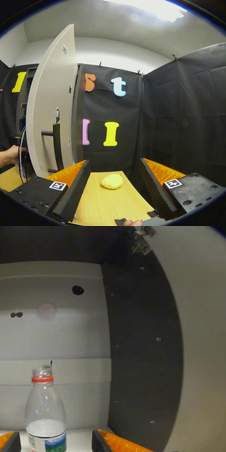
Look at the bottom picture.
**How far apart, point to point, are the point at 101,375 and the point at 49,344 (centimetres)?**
17 cm.

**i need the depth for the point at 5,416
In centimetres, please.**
28 cm.

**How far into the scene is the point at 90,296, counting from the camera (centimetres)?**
46 cm.

